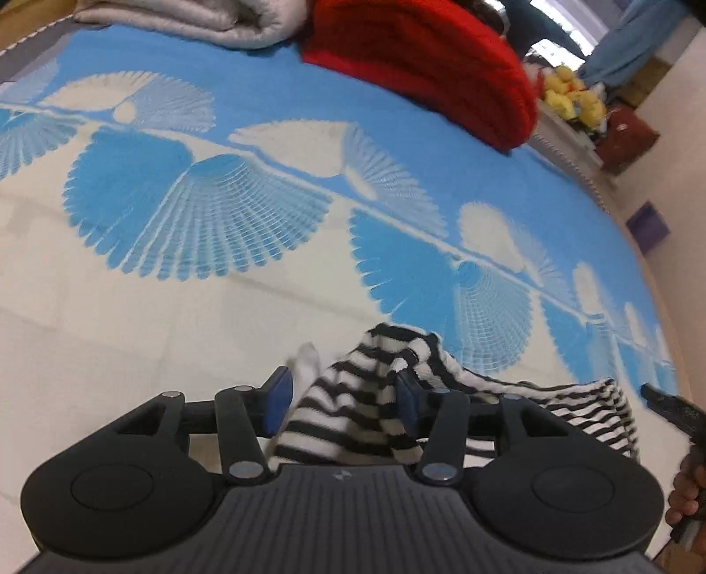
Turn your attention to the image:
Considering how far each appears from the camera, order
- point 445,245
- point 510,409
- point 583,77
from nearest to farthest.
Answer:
1. point 510,409
2. point 445,245
3. point 583,77

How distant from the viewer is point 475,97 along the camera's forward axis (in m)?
0.58

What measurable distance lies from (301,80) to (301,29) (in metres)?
0.18

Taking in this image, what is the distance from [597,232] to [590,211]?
148mm

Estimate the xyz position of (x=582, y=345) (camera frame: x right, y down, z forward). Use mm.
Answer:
(379, 81, 424)

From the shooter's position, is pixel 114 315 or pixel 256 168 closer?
pixel 114 315

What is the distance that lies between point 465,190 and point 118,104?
52.1cm

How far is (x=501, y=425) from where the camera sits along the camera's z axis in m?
0.08

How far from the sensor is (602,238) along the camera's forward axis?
0.80m

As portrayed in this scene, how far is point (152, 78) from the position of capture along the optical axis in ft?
1.08

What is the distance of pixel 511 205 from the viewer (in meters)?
0.55

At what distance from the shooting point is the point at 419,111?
60.4 cm

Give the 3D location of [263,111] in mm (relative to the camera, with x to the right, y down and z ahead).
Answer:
(-108, -239, 371)

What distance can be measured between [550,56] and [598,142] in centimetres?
74.1

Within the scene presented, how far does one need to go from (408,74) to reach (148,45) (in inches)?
20.38

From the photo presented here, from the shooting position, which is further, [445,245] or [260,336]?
[445,245]

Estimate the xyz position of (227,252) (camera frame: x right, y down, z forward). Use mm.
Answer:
(-95, -34, 248)

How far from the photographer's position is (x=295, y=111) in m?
0.40

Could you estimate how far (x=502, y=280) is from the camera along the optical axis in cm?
40.2

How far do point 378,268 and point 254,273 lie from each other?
0.12 meters

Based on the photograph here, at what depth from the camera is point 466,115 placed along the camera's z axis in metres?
0.64

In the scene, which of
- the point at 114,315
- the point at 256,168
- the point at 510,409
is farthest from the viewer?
the point at 256,168

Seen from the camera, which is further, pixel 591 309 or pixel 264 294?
pixel 591 309
